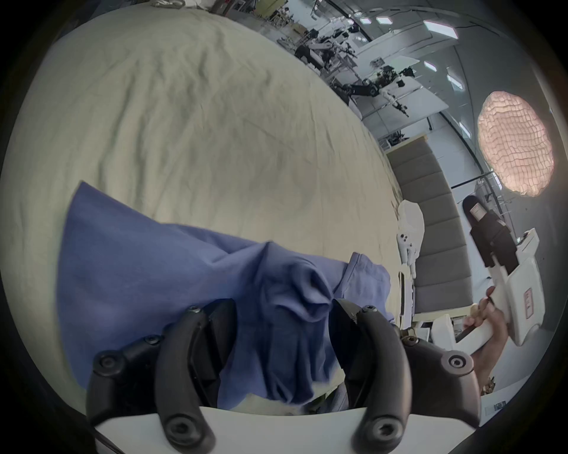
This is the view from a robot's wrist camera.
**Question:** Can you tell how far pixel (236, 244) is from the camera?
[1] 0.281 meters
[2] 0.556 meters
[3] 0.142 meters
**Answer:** 3

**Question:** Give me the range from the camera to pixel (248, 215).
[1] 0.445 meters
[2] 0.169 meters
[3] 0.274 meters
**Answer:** 2

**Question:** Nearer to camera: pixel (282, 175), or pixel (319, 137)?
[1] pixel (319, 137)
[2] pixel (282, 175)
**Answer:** 2

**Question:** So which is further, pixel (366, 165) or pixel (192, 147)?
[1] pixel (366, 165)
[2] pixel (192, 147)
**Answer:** 1

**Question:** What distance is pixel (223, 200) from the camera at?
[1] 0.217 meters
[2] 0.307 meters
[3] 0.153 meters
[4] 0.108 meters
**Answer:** 3

